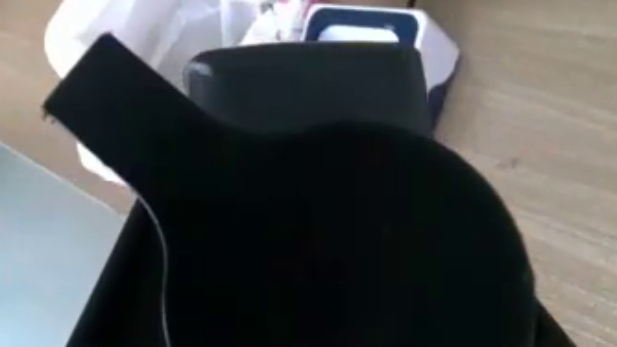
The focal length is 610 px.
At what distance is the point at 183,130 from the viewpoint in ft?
0.224

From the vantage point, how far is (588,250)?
0.387 metres

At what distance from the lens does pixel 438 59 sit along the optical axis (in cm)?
41.9

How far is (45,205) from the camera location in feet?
5.765

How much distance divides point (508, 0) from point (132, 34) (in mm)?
351

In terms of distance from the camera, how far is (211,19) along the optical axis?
1.932 ft

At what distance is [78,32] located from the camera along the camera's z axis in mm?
577

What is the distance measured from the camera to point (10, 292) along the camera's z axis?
1697 mm

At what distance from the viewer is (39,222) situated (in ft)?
5.705

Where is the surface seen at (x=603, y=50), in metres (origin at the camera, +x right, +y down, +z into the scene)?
(0.187, -0.078, 0.417)

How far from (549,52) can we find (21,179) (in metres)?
1.780

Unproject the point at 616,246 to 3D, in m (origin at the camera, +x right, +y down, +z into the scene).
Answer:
(0.181, 0.044, 0.381)

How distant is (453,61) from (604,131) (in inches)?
4.15

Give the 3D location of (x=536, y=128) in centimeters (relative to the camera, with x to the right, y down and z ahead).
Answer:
(14.9, -2.9, 42.2)

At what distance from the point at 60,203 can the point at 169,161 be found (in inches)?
71.49

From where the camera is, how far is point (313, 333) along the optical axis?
2.43 inches

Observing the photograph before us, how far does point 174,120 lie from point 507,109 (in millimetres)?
398
